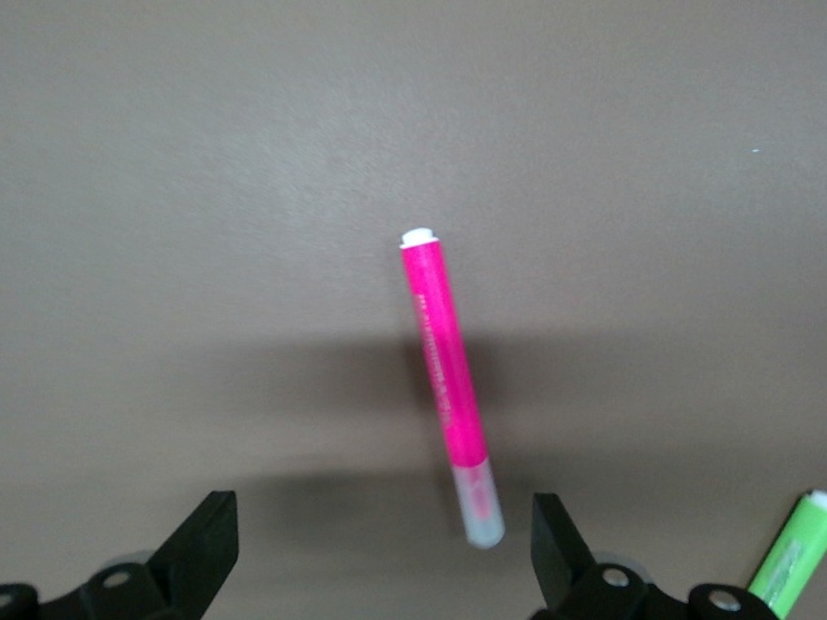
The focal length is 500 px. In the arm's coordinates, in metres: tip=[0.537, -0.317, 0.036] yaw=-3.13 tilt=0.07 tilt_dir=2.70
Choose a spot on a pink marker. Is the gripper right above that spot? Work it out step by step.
Pink marker: pixel (446, 362)
Spot straight below the gripper: (386, 452)
Gap right in the image ≈ 0.024 m
Gap up in the image ≈ 0.039 m
Image right, in the arm's axes = (cos(yaw), sin(yaw)) = (cos(-3.13), sin(-3.13)) = (-1.000, -0.012)
Image up, in the arm's axes = (-sin(yaw), cos(yaw)) = (0.012, -1.000)
Move = gap right × image right + gap up × image up = 0.024 × (-1.000, -0.012) + 0.039 × (0.012, -1.000) = (-0.024, -0.039) m
Target = tip + move = (0.537, -0.317) + (-0.024, -0.039) = (0.513, -0.356) m
Length of the move = √((-0.024)² + (-0.039)²) = 0.046 m
Lined up (within 0.02 m)? 0.046 ≥ 0.02, so no
